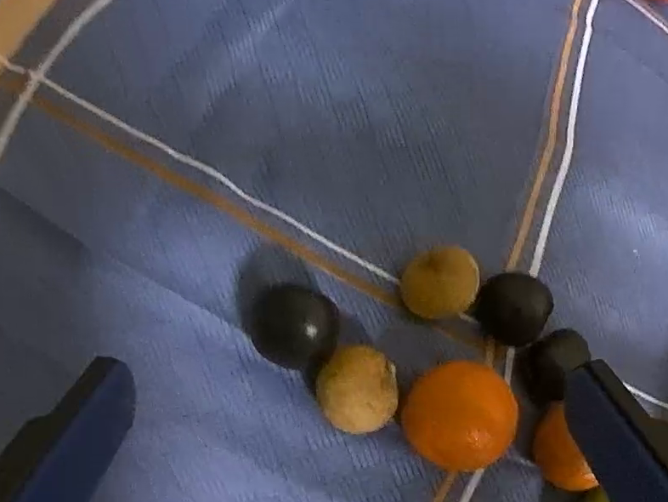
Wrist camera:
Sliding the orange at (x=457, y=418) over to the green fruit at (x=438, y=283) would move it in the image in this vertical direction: up.
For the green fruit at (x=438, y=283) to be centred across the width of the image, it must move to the left.
